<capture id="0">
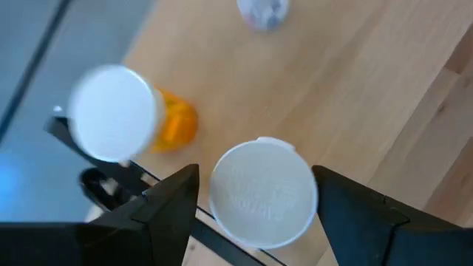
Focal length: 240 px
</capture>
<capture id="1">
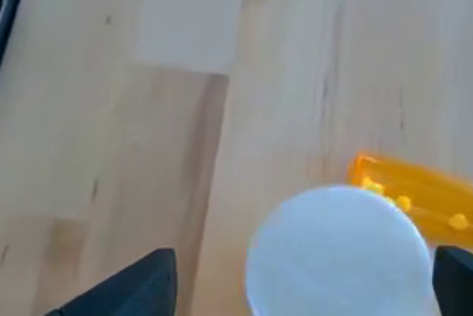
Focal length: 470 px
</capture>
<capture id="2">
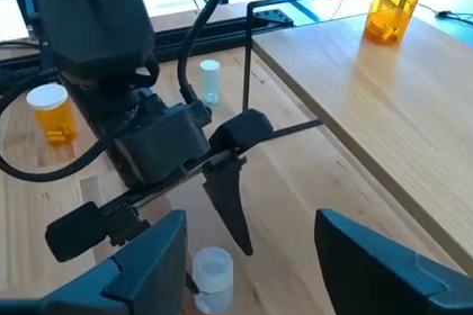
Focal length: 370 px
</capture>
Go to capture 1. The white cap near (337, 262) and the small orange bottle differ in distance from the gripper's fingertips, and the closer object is the white cap.
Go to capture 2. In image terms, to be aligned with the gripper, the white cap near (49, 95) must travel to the right.
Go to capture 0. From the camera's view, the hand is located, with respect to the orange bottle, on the right.
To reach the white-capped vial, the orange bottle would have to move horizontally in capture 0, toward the right.
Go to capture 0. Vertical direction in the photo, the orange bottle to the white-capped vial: down.
